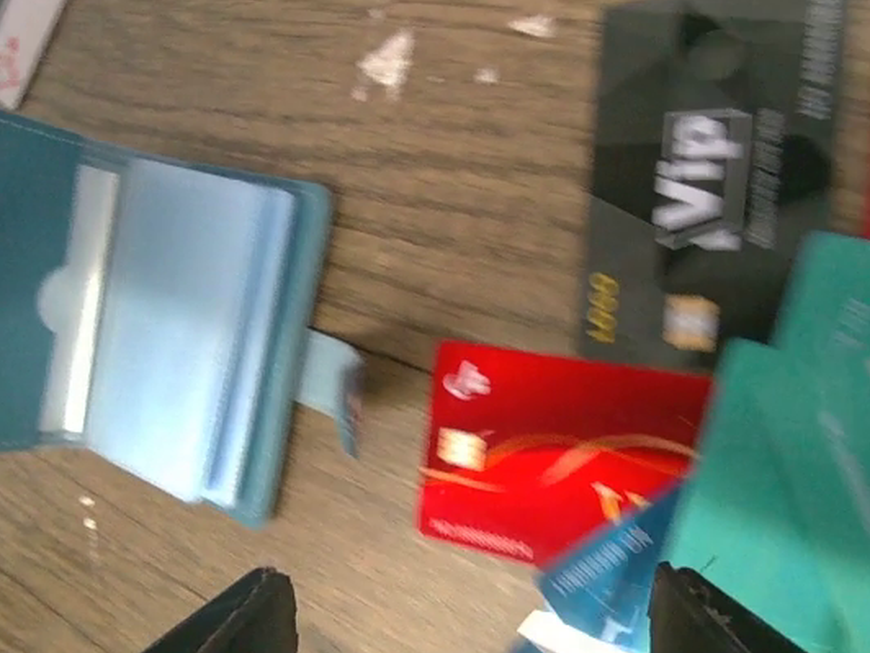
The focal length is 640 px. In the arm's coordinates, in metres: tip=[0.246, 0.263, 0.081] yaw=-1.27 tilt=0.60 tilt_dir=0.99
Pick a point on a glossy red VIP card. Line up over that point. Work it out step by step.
Glossy red VIP card: pixel (547, 445)
Going straight down, the gripper lands at: (581, 519)
Error right in the picture ≈ -0.009 m
Error up in the picture ≈ 0.018 m
Picture right, in the arm's axes = (cos(yaw), sin(yaw)) = (cos(-1.27), sin(-1.27)) = (0.296, -0.955)
Picture up, in the arm's axes = (-sin(yaw), cos(yaw)) = (0.955, 0.296)
Move = error right × picture right + error up × picture up = -0.009 × (0.296, -0.955) + 0.018 × (0.955, 0.296) = (0.015, 0.014) m
New position = tip + move = (0.246, 0.263) + (0.015, 0.014) = (0.261, 0.277) m
Distance to move = √(0.015² + 0.014²) = 0.021 m
Lined up before moving (within 0.02 m)? 0.021 ≥ 0.02, so no
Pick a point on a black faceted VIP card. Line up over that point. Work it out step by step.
Black faceted VIP card: pixel (720, 77)
Going straight down, the gripper lands at: (581, 519)
Error right in the picture ≈ 0.032 m
Error up in the picture ≈ 0.101 m
Picture right, in the arm's axes = (cos(yaw), sin(yaw)) = (cos(-1.27), sin(-1.27)) = (0.296, -0.955)
Picture up, in the arm's axes = (-sin(yaw), cos(yaw)) = (0.955, 0.296)
Move = error right × picture right + error up × picture up = 0.032 × (0.296, -0.955) + 0.101 × (0.955, 0.296) = (0.106, -0.001) m
New position = tip + move = (0.246, 0.263) + (0.106, -0.001) = (0.352, 0.262) m
Distance to move = √(0.106² + (-0.001)²) = 0.106 m
Lined up before moving (within 0.02 m)? 0.106 ≥ 0.02, so no
